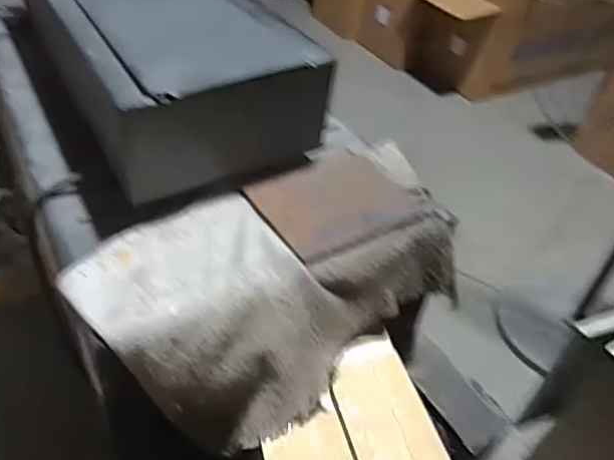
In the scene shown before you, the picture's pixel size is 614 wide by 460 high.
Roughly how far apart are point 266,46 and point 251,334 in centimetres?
39.8

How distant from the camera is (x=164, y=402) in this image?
687mm

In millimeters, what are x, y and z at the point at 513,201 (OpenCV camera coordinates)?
(772, -118, 2390)

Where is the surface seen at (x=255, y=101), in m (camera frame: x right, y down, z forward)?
(-0.076, -0.183, 0.789)

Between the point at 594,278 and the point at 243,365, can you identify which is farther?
the point at 594,278

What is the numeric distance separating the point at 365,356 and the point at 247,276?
0.671 feet

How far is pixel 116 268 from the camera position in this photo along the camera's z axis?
2.305 feet

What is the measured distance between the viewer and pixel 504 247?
7.922 feet

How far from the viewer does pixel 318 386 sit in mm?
748

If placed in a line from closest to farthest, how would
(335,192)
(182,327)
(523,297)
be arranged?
(182,327), (335,192), (523,297)

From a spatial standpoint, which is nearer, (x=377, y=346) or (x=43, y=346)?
(x=377, y=346)

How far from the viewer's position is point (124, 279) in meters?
0.691

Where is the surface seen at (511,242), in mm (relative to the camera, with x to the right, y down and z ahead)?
(762, 38, 2391)

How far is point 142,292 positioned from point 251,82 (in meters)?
0.319

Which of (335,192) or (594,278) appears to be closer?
(335,192)

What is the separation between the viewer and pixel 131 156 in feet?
2.337

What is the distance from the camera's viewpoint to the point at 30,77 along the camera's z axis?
42.40 inches

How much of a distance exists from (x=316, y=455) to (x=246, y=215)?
1.047 ft

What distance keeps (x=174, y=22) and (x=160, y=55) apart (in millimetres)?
118

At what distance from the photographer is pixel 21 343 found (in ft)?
6.475

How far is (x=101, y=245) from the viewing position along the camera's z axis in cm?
74.7

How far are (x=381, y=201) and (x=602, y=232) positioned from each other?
1.489 meters

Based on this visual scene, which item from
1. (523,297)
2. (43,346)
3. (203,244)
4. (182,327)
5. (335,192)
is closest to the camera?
(182,327)
